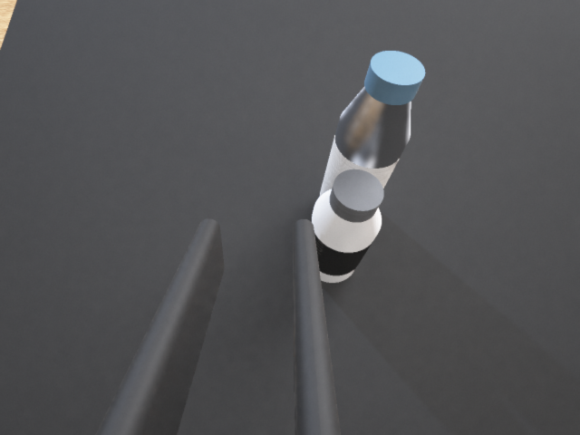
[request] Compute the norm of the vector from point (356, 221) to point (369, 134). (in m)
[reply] 0.05 meters.
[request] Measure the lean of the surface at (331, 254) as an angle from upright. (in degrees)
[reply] 0°.
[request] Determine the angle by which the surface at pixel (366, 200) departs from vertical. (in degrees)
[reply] 90°.
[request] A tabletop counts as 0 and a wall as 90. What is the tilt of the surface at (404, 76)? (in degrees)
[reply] 0°.
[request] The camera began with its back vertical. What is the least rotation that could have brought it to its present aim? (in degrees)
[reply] 59°.
